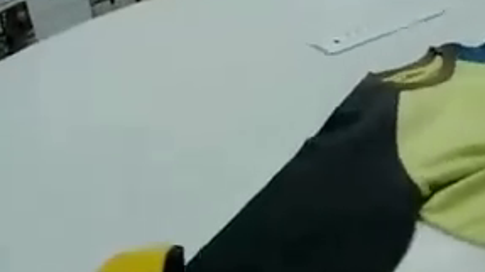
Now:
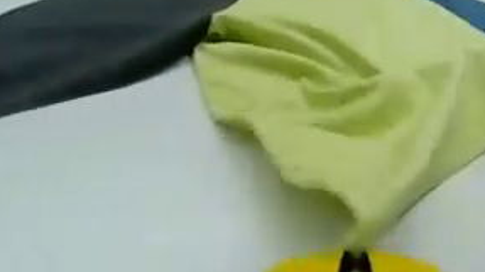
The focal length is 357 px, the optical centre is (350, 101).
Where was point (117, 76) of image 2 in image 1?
[377, 270]
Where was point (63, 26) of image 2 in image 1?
[276, 249]
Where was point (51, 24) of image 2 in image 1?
[261, 253]
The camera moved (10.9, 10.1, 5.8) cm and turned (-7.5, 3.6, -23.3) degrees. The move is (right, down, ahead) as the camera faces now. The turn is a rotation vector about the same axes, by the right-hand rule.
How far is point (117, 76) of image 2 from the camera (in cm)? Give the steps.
Match in image 1: (377, 270)
Lens distortion: too large to triangulate
Depth: about 19.0 cm
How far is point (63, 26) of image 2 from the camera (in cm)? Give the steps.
Match in image 1: (276, 249)
Lens distortion: too large to triangulate
Depth: about 19.6 cm
